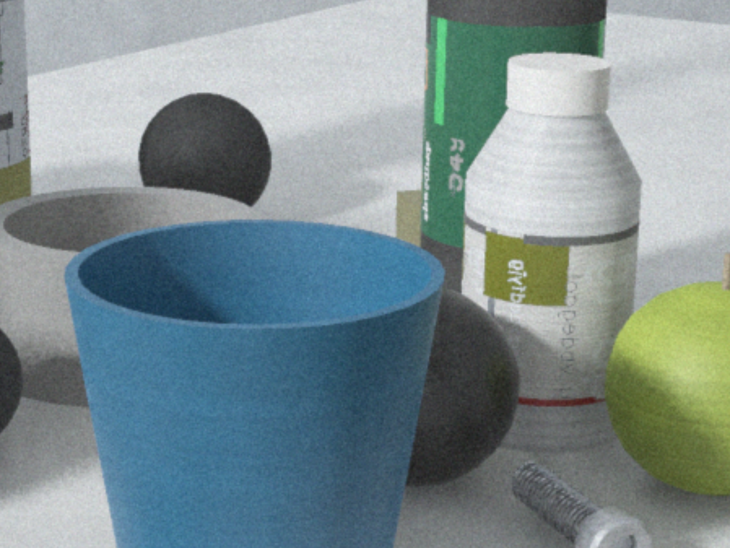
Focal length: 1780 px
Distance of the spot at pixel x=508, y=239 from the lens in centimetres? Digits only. 51.6
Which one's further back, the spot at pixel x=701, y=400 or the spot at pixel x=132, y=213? spot at pixel x=132, y=213
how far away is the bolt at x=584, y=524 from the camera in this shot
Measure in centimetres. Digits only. 44.7
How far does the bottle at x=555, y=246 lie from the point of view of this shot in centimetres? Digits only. 51.2
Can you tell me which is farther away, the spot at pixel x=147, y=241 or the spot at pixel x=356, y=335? spot at pixel x=147, y=241
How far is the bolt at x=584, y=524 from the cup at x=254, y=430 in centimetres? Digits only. 11.1
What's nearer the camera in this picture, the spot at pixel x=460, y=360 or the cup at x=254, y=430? cup at x=254, y=430
